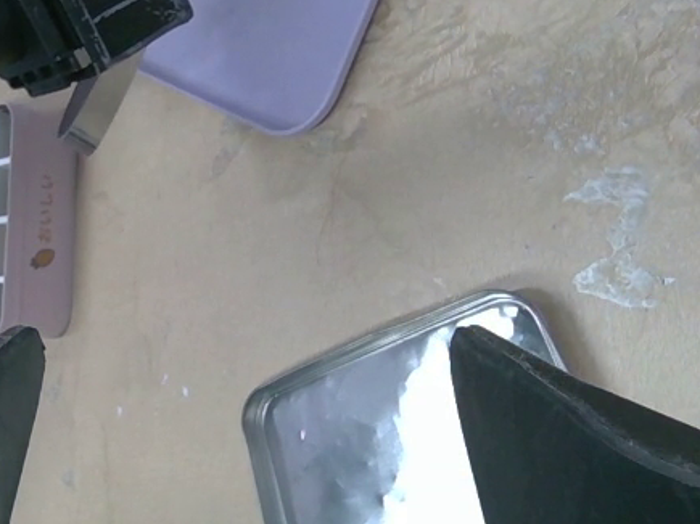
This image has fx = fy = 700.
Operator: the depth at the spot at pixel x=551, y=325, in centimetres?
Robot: 31.9 centimetres
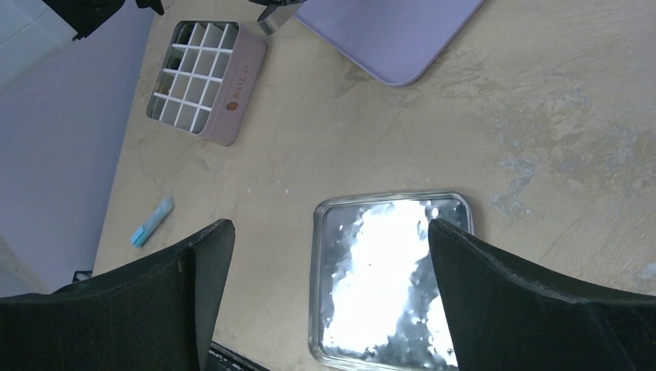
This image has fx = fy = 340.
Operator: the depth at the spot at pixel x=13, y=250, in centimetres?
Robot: 62.4 centimetres
